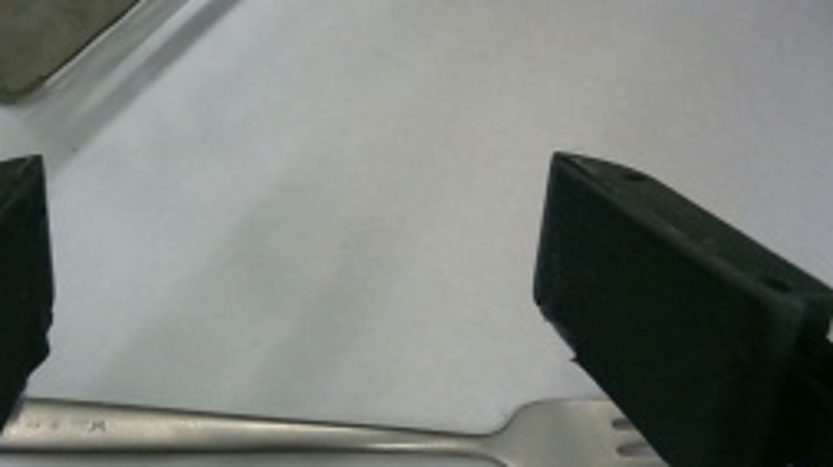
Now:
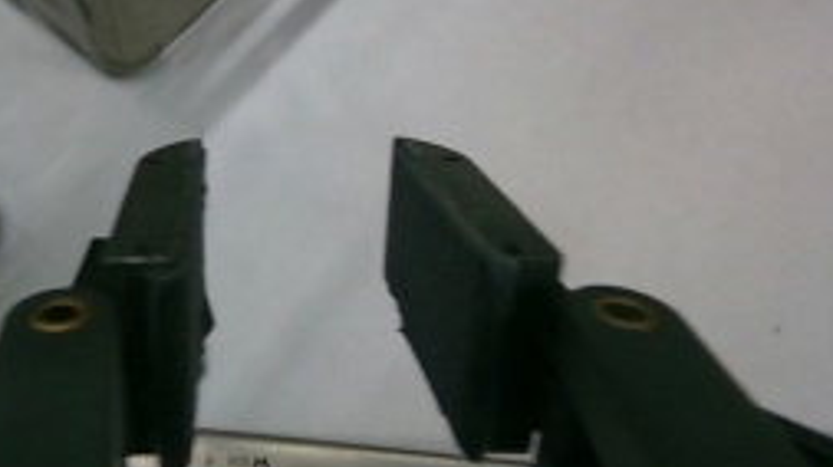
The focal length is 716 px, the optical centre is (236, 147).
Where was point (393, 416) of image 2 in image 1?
[220, 386]
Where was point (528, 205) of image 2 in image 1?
[351, 209]
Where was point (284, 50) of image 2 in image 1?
[153, 80]
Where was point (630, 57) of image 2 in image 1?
[450, 84]
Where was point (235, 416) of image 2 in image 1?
[84, 388]
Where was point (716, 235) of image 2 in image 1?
[510, 232]
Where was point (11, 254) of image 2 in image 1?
out of view
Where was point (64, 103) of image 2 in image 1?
out of view
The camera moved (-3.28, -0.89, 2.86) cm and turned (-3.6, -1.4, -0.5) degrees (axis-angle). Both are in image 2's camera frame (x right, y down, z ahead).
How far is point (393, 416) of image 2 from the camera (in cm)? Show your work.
Match in image 1: (220, 386)
Lens distortion: small
Without the rotation = (220, 386) rotated by (3.6, 1.4, 0.5) degrees = (236, 337)
Parallax in x = 236 − 393 = -157 px
Pixels from centre = 236 − 236 = 0 px
Depth = (focal length × move right − pixels from centre × move ahead) ÷ parallax = (716 × (-3.28) − 0 × 2.86) ÷ (-157) = (-2348.48 − 0) ÷ (-157) = -2348.48 ÷ (-157) = 15.0 cm
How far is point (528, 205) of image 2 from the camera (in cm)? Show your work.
Match in image 1: (351, 209)
Lens distortion: small
Without the rotation = (351, 209) rotated by (3.6, 1.4, 0.5) degrees = (368, 165)
Parallax in x = 368 − 528 = -160 px
Pixels from centre = 368 − 236 = 132 px
Depth = (focal length × move right − pixels from centre × move ahead) ÷ parallax = (716 × (-3.28) − 132 × 2.86) ÷ (-160) = (-2348.48 − 377.52) ÷ (-160) = -2726 ÷ (-160) = 17.0 cm
